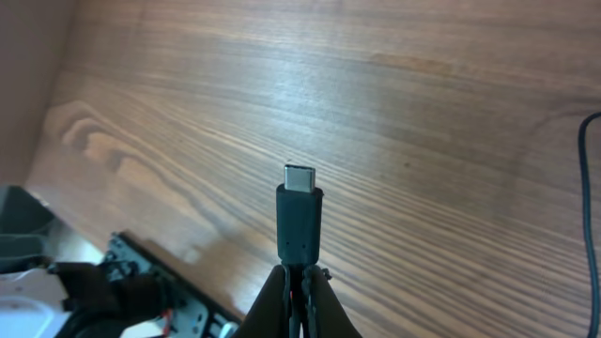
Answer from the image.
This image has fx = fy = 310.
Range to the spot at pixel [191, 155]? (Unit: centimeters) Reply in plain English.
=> From the lens, the spot at pixel [191, 155] is about 46.2cm away.
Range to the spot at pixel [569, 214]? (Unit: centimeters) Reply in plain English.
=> From the lens, the spot at pixel [569, 214] is about 25.0cm away.
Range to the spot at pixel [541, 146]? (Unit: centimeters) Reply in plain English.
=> From the lens, the spot at pixel [541, 146] is about 26.5cm away.
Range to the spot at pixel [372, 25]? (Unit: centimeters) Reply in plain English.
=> From the lens, the spot at pixel [372, 25] is about 35.2cm away.
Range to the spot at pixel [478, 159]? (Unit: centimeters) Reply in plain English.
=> From the lens, the spot at pixel [478, 159] is about 28.6cm away.
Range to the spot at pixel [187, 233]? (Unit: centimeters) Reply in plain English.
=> From the lens, the spot at pixel [187, 233] is about 44.7cm away.
